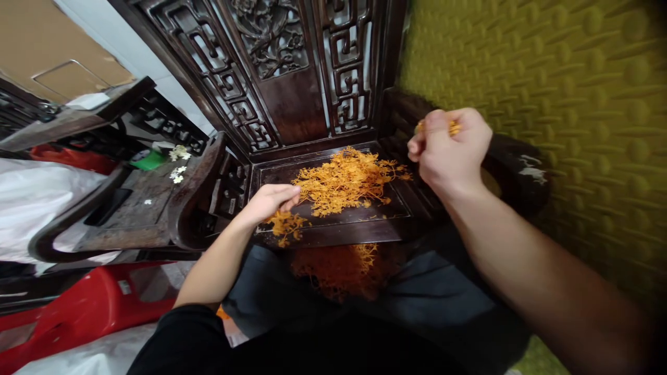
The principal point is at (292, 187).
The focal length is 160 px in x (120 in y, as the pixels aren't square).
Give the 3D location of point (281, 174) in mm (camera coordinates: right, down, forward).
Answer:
(-45, -70, 679)

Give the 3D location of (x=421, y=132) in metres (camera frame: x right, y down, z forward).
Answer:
(0.174, -0.097, 0.219)

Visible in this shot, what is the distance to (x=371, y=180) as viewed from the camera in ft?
1.623

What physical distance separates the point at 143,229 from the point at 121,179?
0.366 meters

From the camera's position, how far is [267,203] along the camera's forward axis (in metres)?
0.270

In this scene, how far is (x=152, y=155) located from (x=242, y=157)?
0.327 m

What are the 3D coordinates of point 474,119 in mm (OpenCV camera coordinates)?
(212, -105, 190)

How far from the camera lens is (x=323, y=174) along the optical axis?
0.540 meters

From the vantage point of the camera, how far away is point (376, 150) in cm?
63.2

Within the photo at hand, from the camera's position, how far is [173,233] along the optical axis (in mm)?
339

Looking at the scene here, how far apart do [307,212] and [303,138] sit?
14.27 inches

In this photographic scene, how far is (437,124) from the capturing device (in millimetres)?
200

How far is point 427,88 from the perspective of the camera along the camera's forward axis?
16.07 inches

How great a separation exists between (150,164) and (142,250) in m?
0.437

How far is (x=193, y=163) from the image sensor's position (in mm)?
565

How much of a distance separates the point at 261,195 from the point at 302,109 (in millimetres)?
432

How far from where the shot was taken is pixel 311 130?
0.589 meters

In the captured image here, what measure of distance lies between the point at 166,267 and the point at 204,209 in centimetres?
83.6
